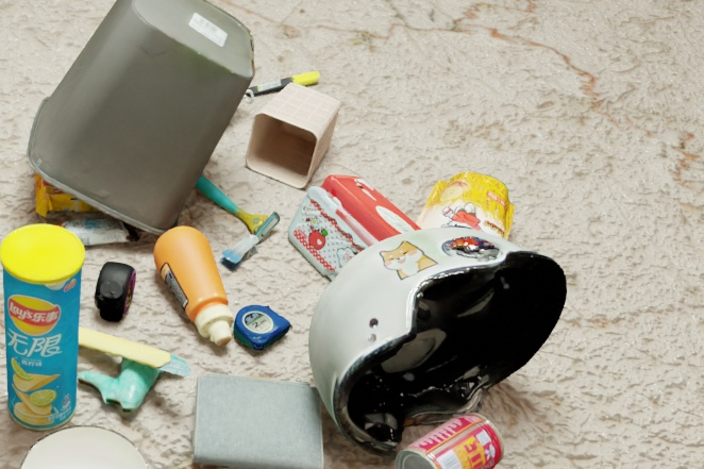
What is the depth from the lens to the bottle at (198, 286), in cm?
108.3
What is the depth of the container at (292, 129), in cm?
128.9
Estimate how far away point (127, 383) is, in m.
0.986
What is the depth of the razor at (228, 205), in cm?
121.3
